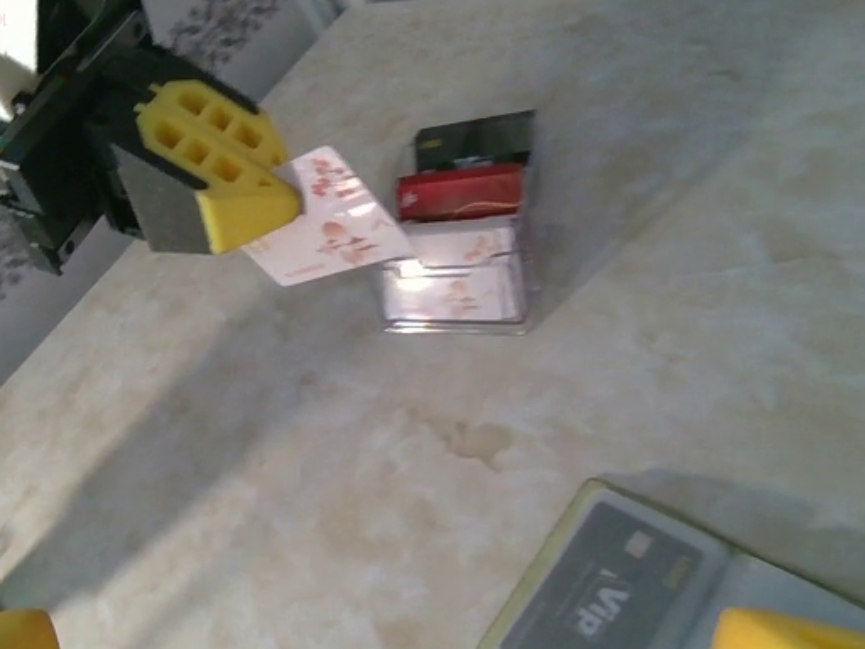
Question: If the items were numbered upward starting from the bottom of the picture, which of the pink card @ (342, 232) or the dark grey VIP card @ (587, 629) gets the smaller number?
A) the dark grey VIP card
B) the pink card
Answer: A)

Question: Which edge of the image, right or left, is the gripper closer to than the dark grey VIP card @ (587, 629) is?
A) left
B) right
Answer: A)

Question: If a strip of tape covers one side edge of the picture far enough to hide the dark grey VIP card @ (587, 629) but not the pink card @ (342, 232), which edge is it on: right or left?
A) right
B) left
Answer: A)

